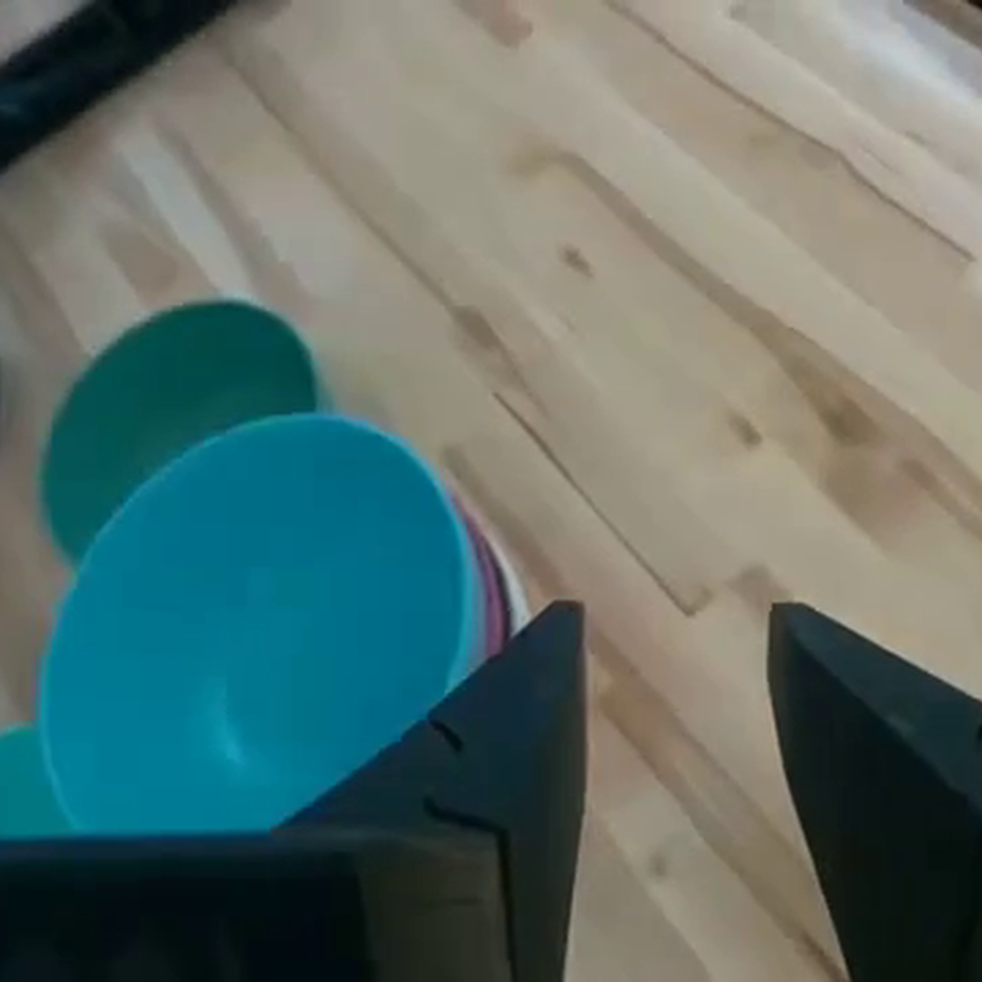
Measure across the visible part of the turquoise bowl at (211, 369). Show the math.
Physical size ≈ 14.0 cm
Opposite edges: (42, 483), (289, 328)
Size in pixels = √((289 − 42)² + (483 − 328)²) = 292 px
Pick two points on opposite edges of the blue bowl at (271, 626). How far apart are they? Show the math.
Physical size ≈ 14.4 cm
Opposite edges: (56, 780), (435, 481)
Size in pixels = √((435 − 56)² + (780 − 481)²) = 483 px
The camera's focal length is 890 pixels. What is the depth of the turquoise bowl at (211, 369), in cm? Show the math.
Depth = focal length × physical size ÷ size in pixels = 890 × 14.0 ÷ 292 = 42.7 cm
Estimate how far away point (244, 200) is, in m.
0.571
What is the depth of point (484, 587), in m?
0.283
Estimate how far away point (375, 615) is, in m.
0.326
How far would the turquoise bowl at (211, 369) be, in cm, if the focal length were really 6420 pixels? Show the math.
Depth = focal length × physical size ÷ size in pixels = 6420 × 14.0 ÷ 292 = 307.8 cm
